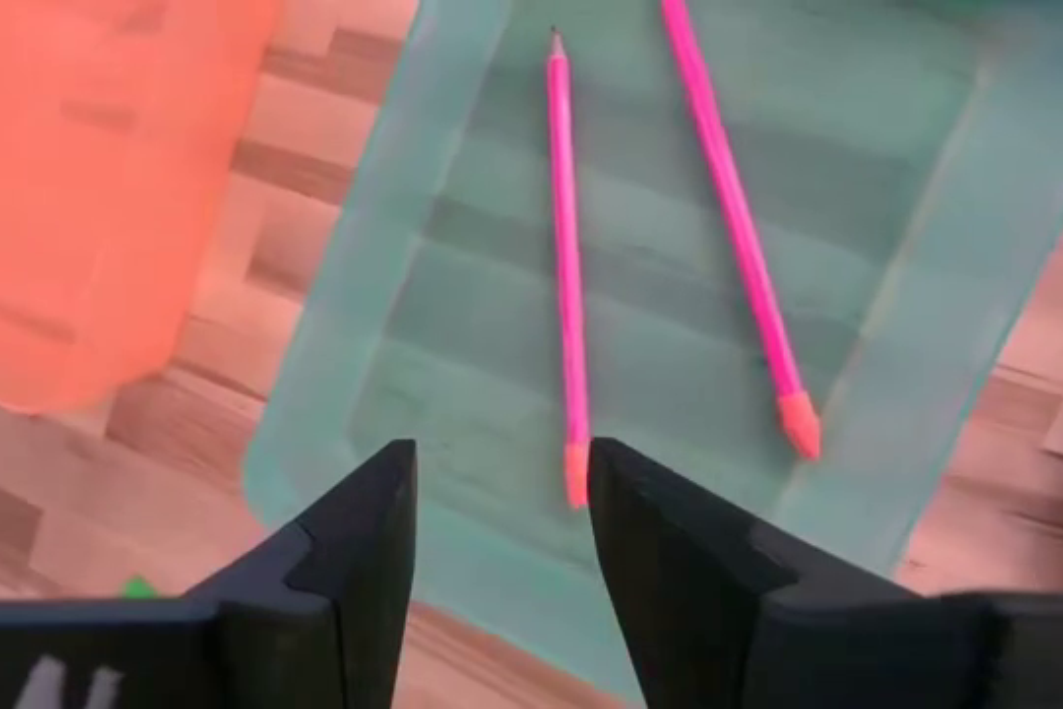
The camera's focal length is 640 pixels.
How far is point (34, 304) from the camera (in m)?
0.300
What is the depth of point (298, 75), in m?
0.272
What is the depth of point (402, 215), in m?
0.265
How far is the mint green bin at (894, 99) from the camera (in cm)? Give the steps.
Physical span ≈ 24.8 cm
Opposite edges: (362, 165), (971, 401)
Span in the image = √((971 - 362)² + (401 - 165)²) = 653 px
Depth = focal length · physical span / span in the image = 640 · 24.8 / 653 = 24.3 cm
